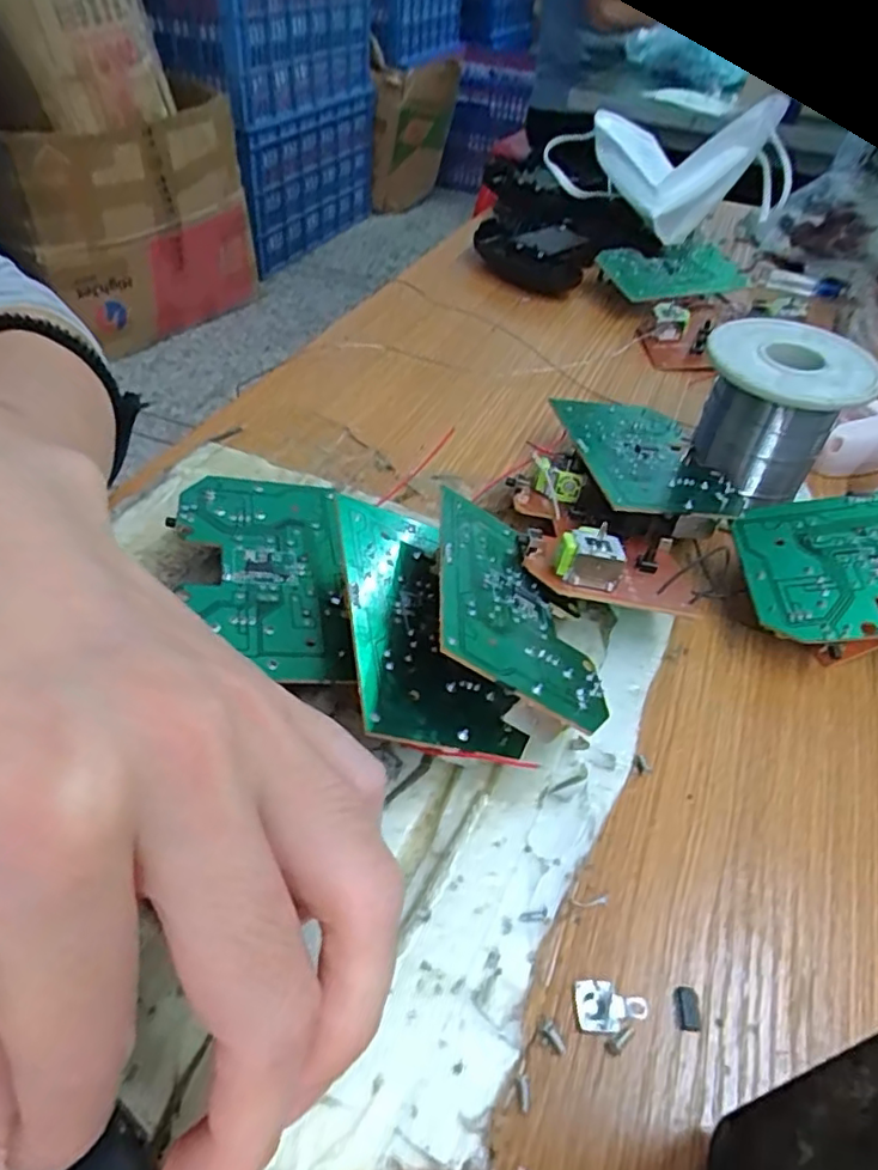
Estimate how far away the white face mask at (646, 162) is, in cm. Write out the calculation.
Edge pixels: (559, 184), (791, 162)
Physical size: about 15.5 cm
Size in pixels = sqrt((791 - 559)^2 + (184 - 162)^2) = 233 px
Focal length: about 690 px
Distance from the camera = focal length * physical size / size in pixels = 690 * 15.5 / 233 = 45.9 cm
